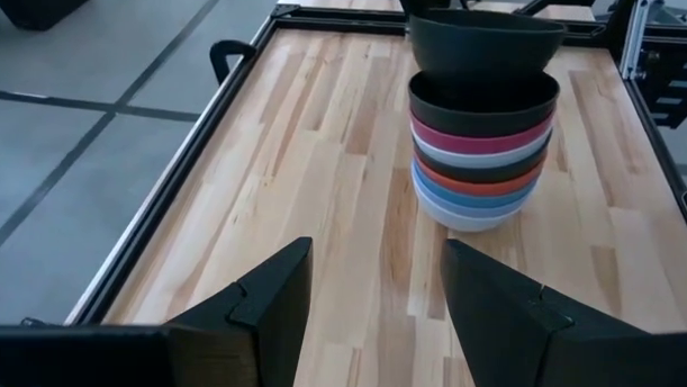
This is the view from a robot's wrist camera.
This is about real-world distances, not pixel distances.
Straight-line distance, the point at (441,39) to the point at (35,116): 2.653 meters.
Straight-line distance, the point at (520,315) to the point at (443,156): 0.315 meters.
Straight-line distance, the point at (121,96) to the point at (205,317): 2.612 meters.
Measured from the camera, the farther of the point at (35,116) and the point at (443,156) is the point at (35,116).
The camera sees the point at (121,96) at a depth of 2.226 meters.
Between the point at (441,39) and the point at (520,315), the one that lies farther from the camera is the point at (441,39).
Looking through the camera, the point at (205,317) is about 0.062 meters away.
